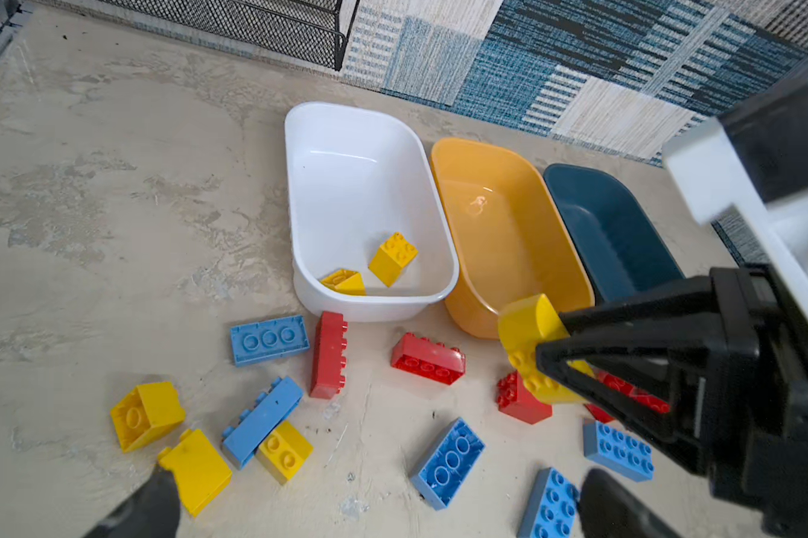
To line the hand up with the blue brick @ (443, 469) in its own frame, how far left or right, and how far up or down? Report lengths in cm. right by 4.9 cm / down by 20.6 cm
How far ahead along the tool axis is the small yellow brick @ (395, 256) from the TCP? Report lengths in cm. 30.7 cm
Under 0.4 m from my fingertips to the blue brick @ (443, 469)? yes
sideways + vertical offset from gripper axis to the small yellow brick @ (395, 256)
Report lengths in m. right by 0.012 m / down by 0.097 m
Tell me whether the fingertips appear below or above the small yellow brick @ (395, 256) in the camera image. below
